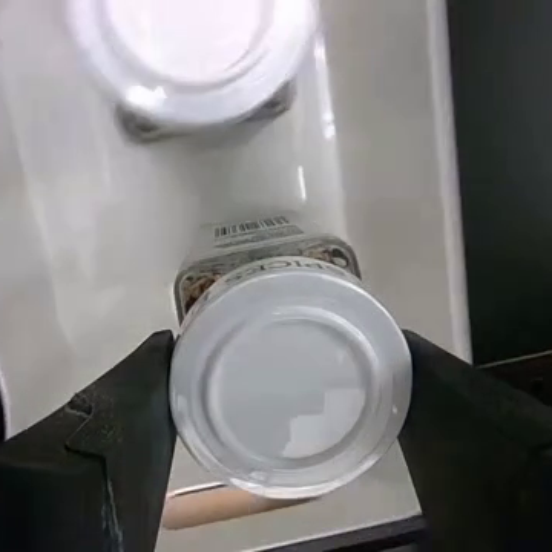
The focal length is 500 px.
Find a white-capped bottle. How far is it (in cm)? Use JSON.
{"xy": [285, 382], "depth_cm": 9.2}
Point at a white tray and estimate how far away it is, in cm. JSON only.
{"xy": [387, 183], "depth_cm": 21.7}
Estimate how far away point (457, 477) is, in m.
0.082
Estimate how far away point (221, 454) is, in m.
0.093
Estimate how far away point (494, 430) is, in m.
0.072
